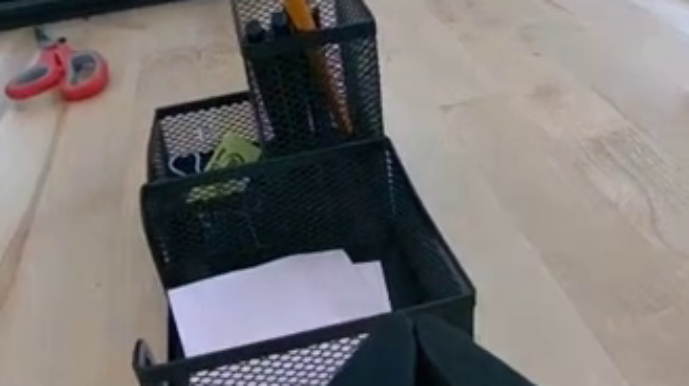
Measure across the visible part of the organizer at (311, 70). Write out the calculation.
Physical size ≈ 4.9 cm
Opposite edges: (246, 66), (374, 43)
Apparent size = √((374 - 246)² + (66 - 43)²) = 130 px
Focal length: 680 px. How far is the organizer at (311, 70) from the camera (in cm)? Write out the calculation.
Depth = focal length × physical size / apparent size = 680 × 4.9 / 130 = 25.6 cm
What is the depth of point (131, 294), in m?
0.298
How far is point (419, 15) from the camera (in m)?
0.529
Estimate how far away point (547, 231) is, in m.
0.302
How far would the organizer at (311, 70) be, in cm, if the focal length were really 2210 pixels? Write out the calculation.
Depth = focal length × physical size / apparent size = 2210 × 4.9 / 130 = 83.3 cm
